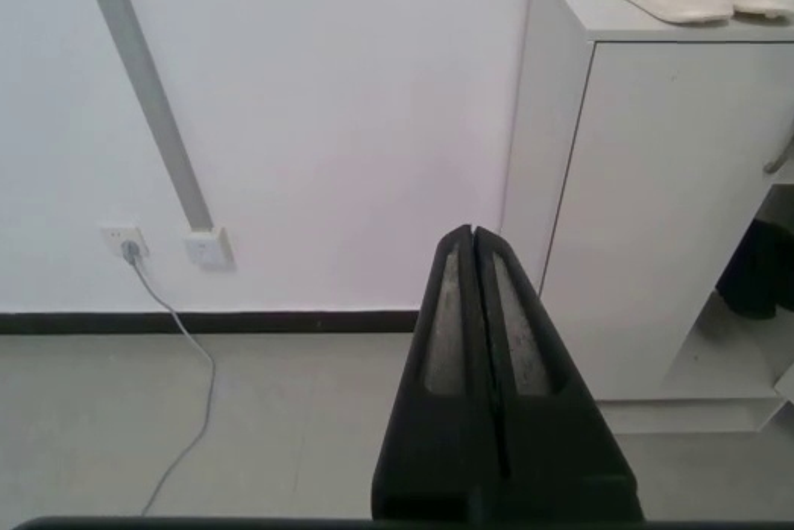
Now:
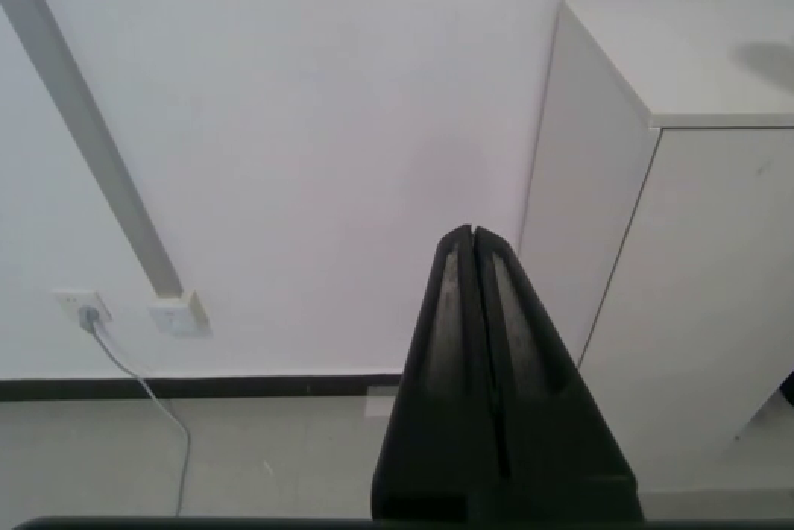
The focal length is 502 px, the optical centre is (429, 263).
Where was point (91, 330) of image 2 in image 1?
[132, 263]
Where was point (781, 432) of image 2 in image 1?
[734, 352]
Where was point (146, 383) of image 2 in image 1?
[178, 317]
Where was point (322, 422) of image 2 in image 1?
[332, 353]
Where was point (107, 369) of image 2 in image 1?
[145, 303]
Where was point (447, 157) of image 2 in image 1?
[442, 102]
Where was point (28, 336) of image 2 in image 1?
[76, 270]
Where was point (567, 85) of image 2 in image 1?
[537, 32]
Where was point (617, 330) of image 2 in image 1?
[576, 223]
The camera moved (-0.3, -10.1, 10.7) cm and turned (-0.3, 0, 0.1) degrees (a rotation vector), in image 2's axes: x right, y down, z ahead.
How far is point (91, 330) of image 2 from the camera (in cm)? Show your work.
Match in image 1: (132, 263)
Lens distortion: small
Corrected for the turn = (132, 263) rotated by (0.3, 0, -0.1) degrees = (132, 261)
Disparity in y = 261 - 330 = -69 px
Pixels from centre = 261 - 263 = -2 px
Depth = (focal length · move down - pixels from centre · move ahead) / disparity = (502 · (-10.1) - (-2) · 10.7) / (-69) = (-5070.2 - (-21.4)) / (-69) = -5048.8 / (-69) = 73.2 cm
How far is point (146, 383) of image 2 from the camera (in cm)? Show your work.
Match in image 1: (178, 317)
Lens distortion: small
Corrected for the turn = (178, 317) rotated by (0.3, 0, -0.1) degrees = (178, 315)
Disparity in y = 315 - 383 = -68 px
Pixels from centre = 315 - 263 = 52 px
Depth = (focal length · move down - pixels from centre · move ahead) / disparity = (502 · (-10.1) - 52 · 10.7) / (-68) = (-5070.2 - 556.4) / (-68) = -5626.6 / (-68) = 82.7 cm
